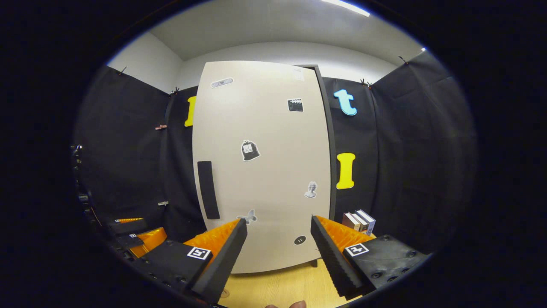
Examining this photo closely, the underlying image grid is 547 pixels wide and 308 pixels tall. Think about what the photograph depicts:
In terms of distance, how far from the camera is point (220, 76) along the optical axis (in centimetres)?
29.7

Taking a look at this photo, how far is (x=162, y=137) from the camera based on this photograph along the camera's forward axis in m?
0.738

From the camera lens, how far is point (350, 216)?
1.884ft

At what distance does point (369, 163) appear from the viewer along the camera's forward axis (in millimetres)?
921

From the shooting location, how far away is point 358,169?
934 millimetres

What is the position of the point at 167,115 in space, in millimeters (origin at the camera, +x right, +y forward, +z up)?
(-816, 758, 361)

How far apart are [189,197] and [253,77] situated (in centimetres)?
89.5

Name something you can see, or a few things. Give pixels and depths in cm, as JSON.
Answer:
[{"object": "cabinet", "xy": [265, 171], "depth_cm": 32.8}]

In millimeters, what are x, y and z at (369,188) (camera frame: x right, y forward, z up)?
(810, 920, -294)

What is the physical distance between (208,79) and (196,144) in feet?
0.692

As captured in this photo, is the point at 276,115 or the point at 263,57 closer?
the point at 276,115

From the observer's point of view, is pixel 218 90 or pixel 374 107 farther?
pixel 374 107

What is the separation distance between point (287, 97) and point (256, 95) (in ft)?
0.284

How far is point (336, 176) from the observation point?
0.374 meters

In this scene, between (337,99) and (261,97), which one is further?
(337,99)

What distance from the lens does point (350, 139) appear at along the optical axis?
3.089ft

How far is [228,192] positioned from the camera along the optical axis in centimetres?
30.4

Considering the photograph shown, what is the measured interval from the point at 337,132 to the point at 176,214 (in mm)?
1409
